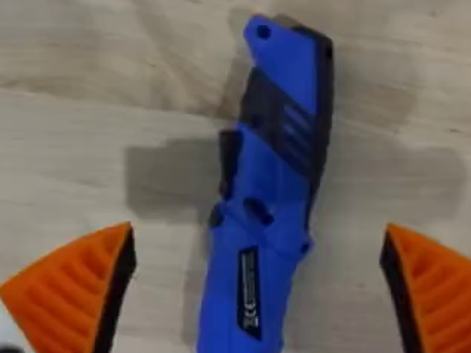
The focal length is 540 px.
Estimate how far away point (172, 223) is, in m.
0.31
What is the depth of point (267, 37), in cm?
25.2
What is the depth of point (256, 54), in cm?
25.4
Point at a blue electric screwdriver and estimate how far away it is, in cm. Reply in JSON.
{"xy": [274, 147], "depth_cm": 26.0}
